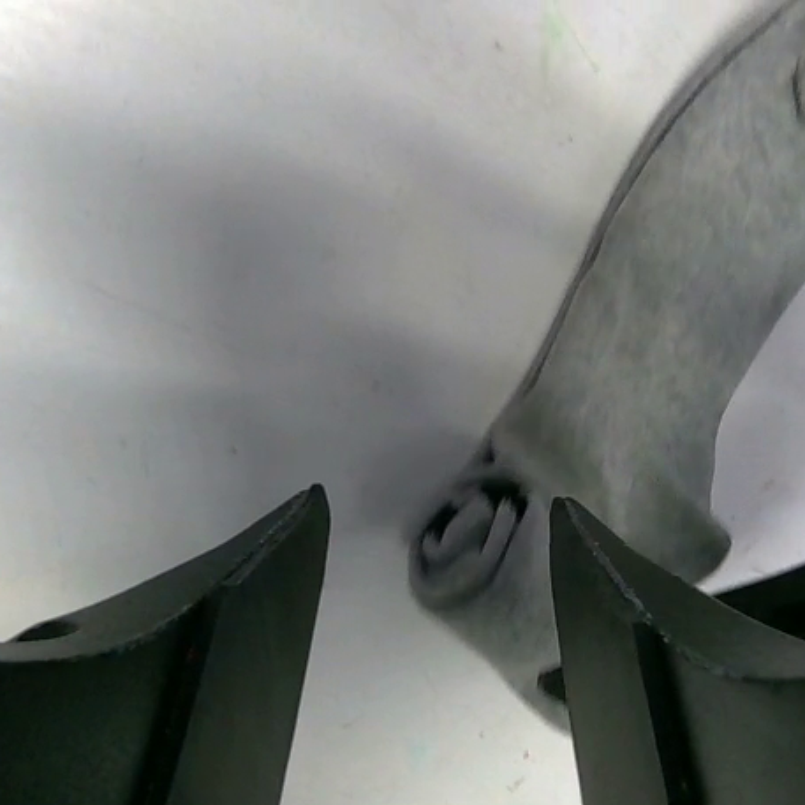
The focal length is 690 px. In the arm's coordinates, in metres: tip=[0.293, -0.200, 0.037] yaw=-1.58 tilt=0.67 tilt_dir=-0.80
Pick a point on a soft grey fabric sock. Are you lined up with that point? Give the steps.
Soft grey fabric sock: at (786, 136)
Going straight down, the gripper lands at: (383, 455)
Gap right in the picture: about 0.116 m
Gap up in the picture: about 0.074 m
Picture right, in the arm's axes = (cos(yaw), sin(yaw)) = (cos(-1.58), sin(-1.58)) = (-0.009, -1.000)
Picture up, in the arm's axes = (-sin(yaw), cos(yaw)) = (1.000, -0.009)
Move = gap right * picture right + gap up * picture up = 0.116 * (-0.009, -1.000) + 0.074 * (1.000, -0.009) = (0.073, -0.117) m
Goal = tip + move = (0.293, -0.200) + (0.073, -0.117) = (0.366, -0.317) m
Distance to move = sqrt(0.073^2 + (-0.117)^2) = 0.138 m
Lined up (within 0.02 m)? 0.138 >= 0.02, so no
